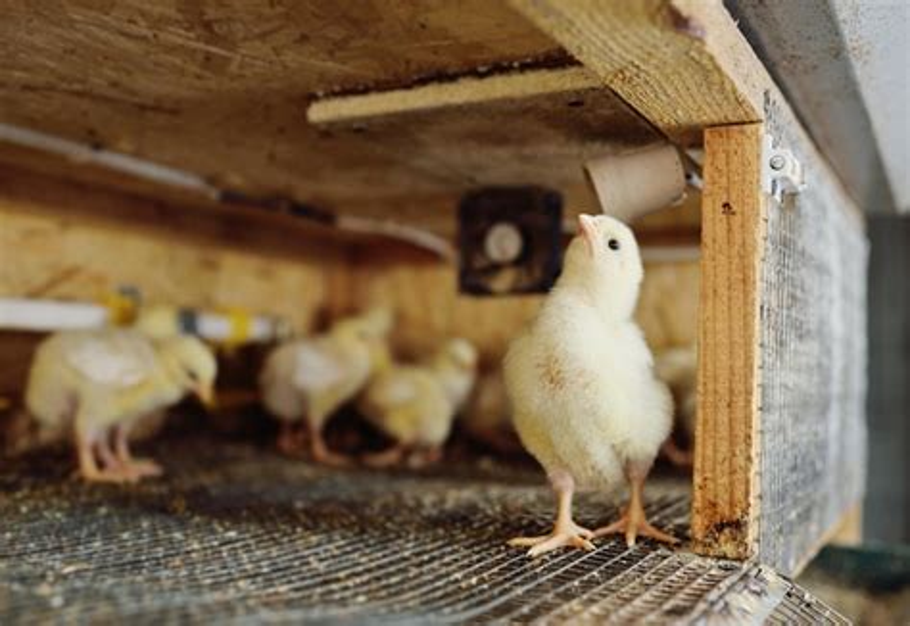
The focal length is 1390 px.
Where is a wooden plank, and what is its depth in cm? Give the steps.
Position in the image: (730, 344)
Opposite edges: (722, 555), (734, 129)
Span in the image = sqrt((734 - 722)^2 + (555 - 129)^2) = 426 px
Real span ≈ 19.5 cm
Depth = focal length * real span / span in the image = 1390 * 19.5 / 426 = 63.6 cm
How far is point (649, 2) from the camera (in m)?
0.538
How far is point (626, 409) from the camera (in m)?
0.673
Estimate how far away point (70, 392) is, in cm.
89.8
